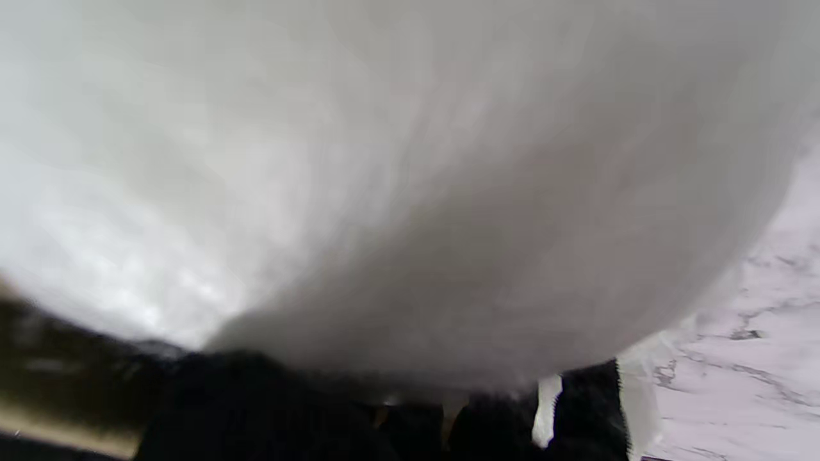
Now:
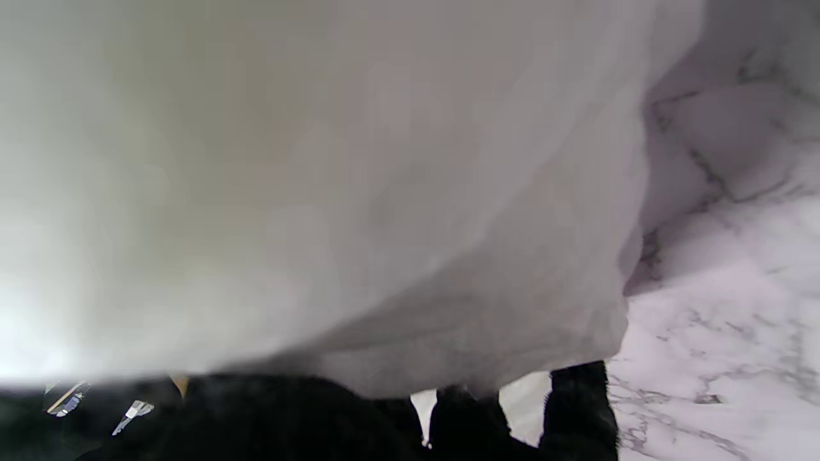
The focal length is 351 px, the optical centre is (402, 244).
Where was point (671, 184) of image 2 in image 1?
hidden
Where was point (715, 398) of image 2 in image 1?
[753, 333]
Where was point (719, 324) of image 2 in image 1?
[769, 259]
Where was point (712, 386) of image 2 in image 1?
[752, 322]
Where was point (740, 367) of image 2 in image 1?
[787, 301]
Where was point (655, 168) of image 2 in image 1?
hidden
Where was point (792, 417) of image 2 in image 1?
out of view
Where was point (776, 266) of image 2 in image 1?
out of view
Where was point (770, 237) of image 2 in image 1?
out of view
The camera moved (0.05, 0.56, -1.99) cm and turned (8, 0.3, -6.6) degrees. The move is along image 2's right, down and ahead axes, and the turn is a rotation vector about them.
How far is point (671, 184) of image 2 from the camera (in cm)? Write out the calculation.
Match in image 1: hidden, so can't triangulate
Estimated depth: about 12.0 cm
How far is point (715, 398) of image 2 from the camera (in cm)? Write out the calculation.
Match in image 1: (753, 333)
Lens distortion: small
Corrected for the turn = (753, 333) rotated by (-8, -0.3, 6.6) degrees = (753, 429)
Shift in x = 753 - 715 = 38 px
Pixels from centre = 753 - 402 = 351 px
Depth = (focal length * move right - pixels from centre * move ahead) / shift = (351 * 0.05 - 351 * (-1.99)) / 38 = (17.55 - (-698.49)) / 38 = 716.04 / 38 = 18.8 cm
